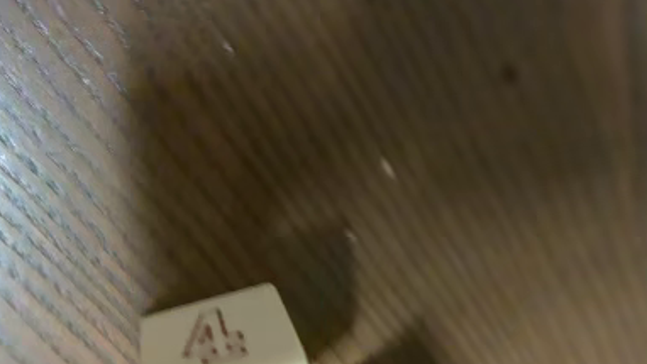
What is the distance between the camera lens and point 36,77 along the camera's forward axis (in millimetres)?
99

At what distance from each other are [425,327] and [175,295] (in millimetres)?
66

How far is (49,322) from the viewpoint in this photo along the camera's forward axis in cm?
11.4

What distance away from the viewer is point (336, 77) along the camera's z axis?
0.12 meters

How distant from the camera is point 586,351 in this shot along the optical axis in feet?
0.55

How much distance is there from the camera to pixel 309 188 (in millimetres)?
121

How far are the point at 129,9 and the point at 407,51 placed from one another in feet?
0.18

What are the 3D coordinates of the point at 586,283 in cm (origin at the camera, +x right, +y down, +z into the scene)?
(7.6, 2.9, 15.7)

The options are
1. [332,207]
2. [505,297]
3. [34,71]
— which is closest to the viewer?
[34,71]

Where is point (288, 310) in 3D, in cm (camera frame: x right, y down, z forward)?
(-0.8, 3.1, 13.0)

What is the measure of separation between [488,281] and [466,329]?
0.049 ft

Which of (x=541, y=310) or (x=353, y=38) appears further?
(x=541, y=310)

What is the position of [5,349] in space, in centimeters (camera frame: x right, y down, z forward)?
(-6.7, 3.5, 11.3)

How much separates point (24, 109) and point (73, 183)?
0.053ft

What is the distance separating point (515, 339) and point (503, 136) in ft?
0.20

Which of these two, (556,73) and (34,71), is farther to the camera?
(556,73)

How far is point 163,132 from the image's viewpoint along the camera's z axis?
10.8 cm

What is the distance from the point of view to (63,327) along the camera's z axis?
115mm

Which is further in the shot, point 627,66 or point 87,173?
point 627,66

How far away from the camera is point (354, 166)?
0.12m

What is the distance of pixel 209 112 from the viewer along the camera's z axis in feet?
0.36

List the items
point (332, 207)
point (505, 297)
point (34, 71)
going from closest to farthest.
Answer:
point (34, 71) → point (332, 207) → point (505, 297)

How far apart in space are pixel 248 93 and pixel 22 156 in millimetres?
44
